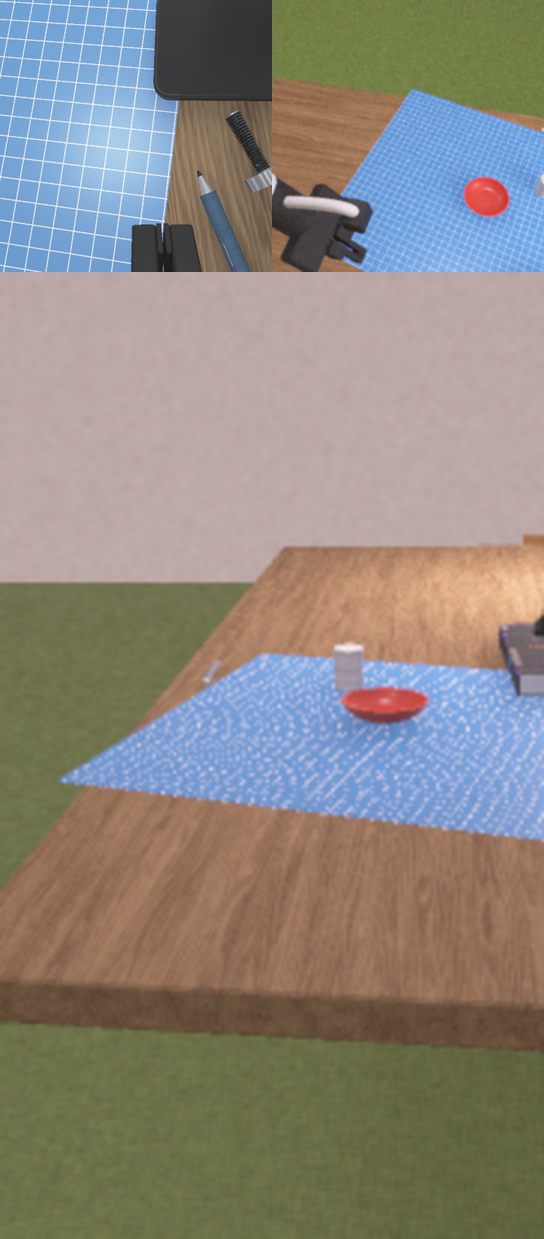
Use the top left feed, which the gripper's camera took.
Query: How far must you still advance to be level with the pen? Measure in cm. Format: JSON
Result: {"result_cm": 4.8}
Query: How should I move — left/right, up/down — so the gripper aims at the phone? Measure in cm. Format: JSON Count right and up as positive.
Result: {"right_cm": 6.6, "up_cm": 4.9}
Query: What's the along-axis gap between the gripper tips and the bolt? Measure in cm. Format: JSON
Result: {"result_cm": 6.2}
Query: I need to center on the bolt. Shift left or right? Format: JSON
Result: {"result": "right"}
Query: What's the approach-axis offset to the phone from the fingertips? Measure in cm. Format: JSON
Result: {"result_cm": 10.1}
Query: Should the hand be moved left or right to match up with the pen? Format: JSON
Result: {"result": "right"}
